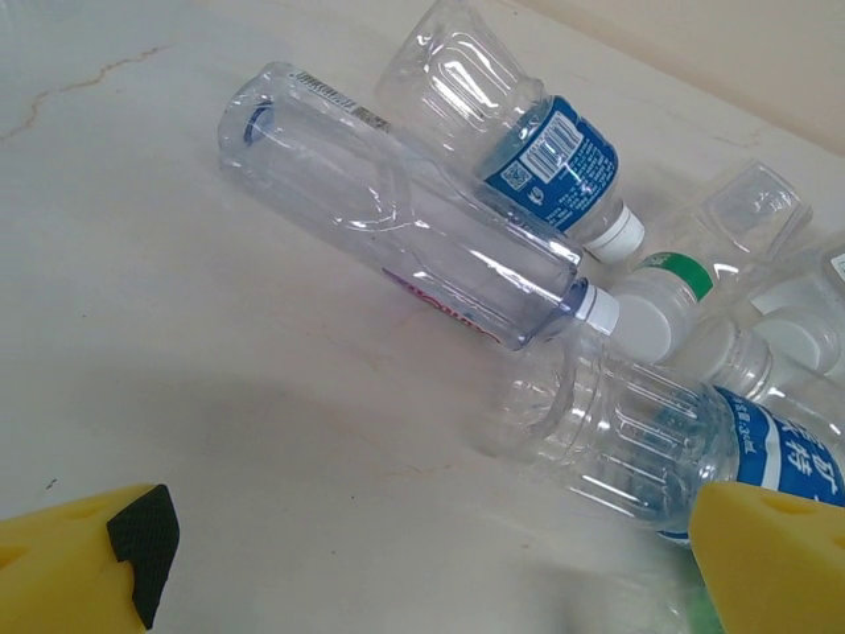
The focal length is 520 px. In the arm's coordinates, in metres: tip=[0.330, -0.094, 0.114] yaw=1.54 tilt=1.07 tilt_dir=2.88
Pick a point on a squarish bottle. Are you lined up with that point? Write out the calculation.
Squarish bottle: at (456, 95)
Spot straight below the gripper: (320, 575)
Offset right in the picture ≈ 0.032 m
Offset up in the picture ≈ 0.195 m
Picture right, in the arm's axes = (cos(yaw), sin(yaw)) = (cos(1.54), sin(1.54)) = (0.031, 1.000)
Picture up, in the arm's axes = (-sin(yaw), cos(yaw)) = (-1.000, 0.031)
Move = offset right · picture right + offset up · picture up = 0.032 · (0.031, 1.000) + 0.195 · (-1.000, 0.031) = (-0.194, 0.038) m
New position = tip + move = (0.330, -0.094) + (-0.194, 0.038) = (0.136, -0.056) m
Length of the move = √((-0.194)² + 0.038²) = 0.198 m
Lined up (within 0.02 m)? 0.198 ≥ 0.02, so no
